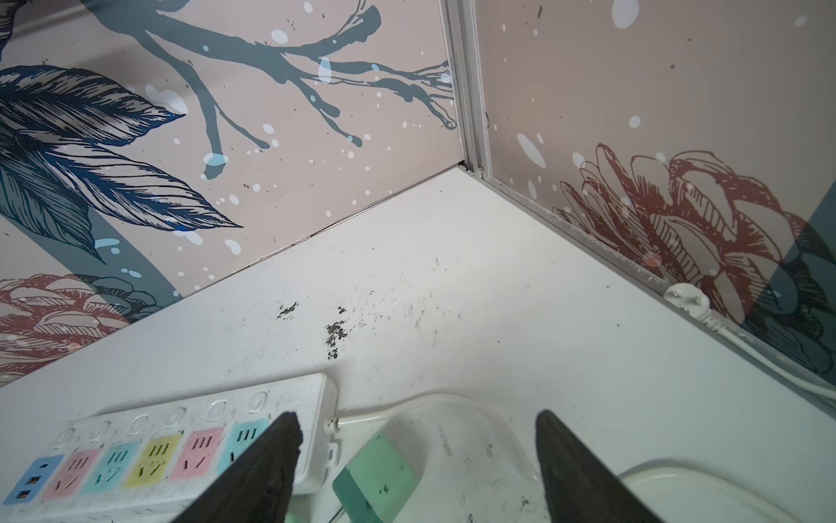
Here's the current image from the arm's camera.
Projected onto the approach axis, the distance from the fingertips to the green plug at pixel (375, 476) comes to 52 mm.
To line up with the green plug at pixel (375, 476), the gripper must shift left.
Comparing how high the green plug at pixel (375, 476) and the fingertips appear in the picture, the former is lower.
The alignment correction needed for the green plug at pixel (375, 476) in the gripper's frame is 26 mm left and 123 mm down.
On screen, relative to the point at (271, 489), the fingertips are higher.
